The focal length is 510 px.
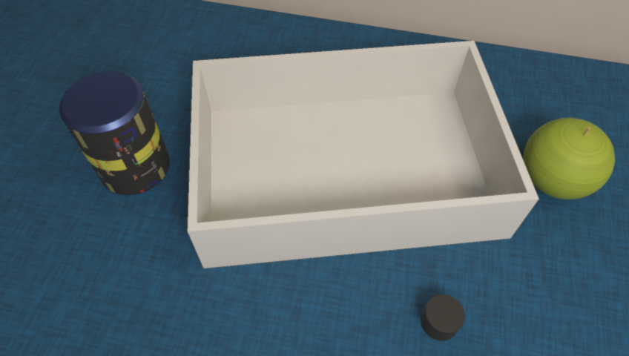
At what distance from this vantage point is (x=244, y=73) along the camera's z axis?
1.780 ft

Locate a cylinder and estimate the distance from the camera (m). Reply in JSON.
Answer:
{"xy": [442, 317], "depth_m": 0.434}

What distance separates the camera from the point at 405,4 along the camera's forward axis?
991mm

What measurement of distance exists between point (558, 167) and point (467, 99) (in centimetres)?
12.9

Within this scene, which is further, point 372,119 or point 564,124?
point 372,119

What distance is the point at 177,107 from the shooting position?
0.59 metres

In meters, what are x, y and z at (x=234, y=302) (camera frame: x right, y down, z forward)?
(-0.073, 0.114, 0.465)

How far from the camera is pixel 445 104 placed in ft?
1.95

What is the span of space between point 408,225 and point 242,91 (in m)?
0.24

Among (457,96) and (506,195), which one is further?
(457,96)

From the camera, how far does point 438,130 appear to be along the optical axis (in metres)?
0.57

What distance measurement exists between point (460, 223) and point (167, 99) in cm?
36.2

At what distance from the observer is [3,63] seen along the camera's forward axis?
63.2 centimetres

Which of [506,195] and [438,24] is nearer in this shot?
[506,195]

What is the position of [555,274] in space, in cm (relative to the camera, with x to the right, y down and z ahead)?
(22.8, 9.1, 48.2)

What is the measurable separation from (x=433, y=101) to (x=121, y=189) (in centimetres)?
35.9

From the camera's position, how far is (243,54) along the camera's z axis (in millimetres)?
643

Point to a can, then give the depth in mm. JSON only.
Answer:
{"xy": [116, 131], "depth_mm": 444}

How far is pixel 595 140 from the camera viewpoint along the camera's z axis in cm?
47.6
